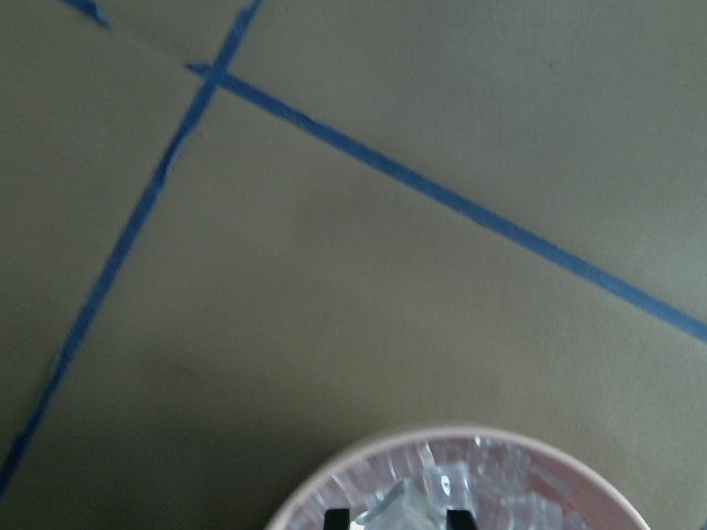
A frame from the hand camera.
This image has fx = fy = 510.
**Question:** The surface at <147, 275> is how far from the camera, in centimeters? Answer in a sentence.
**Answer:** The depth is 32.4 cm.

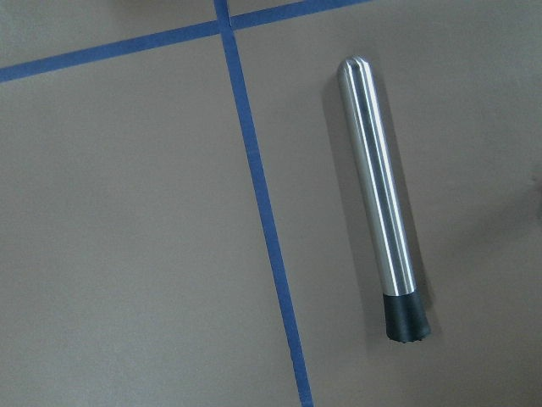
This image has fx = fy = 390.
**Question:** The surface at <249, 270> is how far from the camera, in centimeters? Answer in a sentence.
**Answer:** The depth is 30.4 cm.

